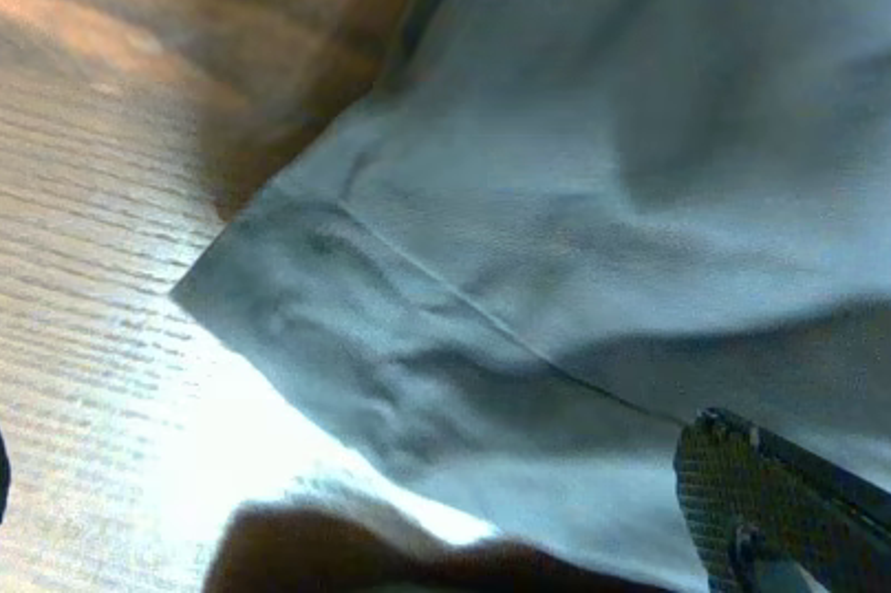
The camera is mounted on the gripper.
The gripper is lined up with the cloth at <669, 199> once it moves 6.5 cm right and 1.0 cm up.
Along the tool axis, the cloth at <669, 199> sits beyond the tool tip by 5.6 cm.
